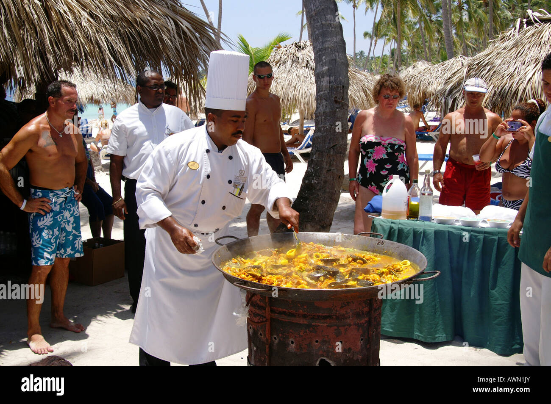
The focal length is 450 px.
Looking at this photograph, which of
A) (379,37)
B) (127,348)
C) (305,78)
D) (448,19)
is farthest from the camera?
(379,37)

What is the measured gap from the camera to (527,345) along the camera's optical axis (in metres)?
2.97

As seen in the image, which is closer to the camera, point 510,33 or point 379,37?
point 510,33

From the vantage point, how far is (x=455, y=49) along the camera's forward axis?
219 feet

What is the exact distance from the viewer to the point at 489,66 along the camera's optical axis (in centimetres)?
768

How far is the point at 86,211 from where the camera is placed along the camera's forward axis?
8914 mm

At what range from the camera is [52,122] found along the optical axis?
389 cm

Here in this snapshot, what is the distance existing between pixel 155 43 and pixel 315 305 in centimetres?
435

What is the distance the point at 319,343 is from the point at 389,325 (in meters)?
1.93

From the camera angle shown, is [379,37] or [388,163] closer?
[388,163]

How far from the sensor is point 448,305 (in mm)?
3783

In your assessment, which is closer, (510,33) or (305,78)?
(510,33)

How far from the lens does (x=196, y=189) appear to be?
2.69m

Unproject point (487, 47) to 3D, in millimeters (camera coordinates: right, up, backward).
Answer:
(4037, 2940, -8508)

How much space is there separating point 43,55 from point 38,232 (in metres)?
2.12

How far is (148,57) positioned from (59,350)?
344cm

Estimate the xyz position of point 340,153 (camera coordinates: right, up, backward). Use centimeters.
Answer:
(79, 58, -543)

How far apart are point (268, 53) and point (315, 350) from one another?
19772 millimetres

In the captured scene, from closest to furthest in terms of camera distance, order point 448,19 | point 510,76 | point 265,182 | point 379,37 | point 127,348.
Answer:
1. point 265,182
2. point 127,348
3. point 510,76
4. point 448,19
5. point 379,37

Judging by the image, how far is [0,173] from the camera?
12.2 feet

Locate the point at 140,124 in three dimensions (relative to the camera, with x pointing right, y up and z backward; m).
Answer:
(-1.32, 0.75, -4.36)

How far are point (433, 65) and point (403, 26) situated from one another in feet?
124

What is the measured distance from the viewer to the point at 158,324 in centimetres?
275
